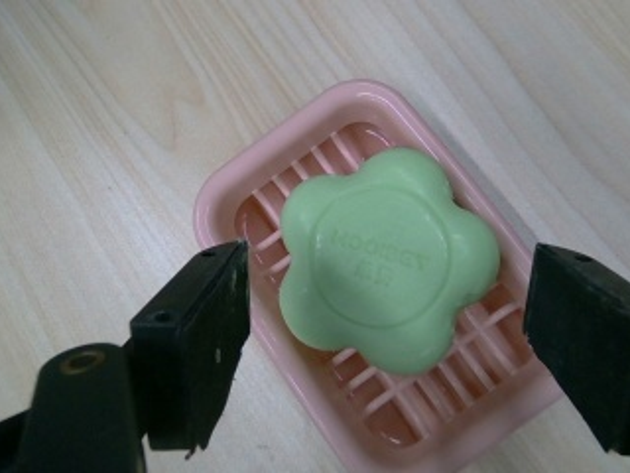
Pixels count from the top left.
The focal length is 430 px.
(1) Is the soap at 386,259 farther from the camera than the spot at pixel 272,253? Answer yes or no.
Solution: no
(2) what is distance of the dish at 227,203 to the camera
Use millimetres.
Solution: Around 149 mm.
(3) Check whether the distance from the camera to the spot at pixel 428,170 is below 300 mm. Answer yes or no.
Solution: yes
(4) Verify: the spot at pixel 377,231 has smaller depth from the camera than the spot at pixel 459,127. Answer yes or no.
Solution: yes
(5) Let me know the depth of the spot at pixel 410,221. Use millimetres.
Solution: Looks like 117 mm.
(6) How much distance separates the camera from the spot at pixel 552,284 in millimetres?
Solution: The camera is 83 mm from the spot at pixel 552,284.
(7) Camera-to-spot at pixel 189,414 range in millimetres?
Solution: Estimated at 69 mm.
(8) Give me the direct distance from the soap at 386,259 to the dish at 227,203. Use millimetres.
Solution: Roughly 62 mm.
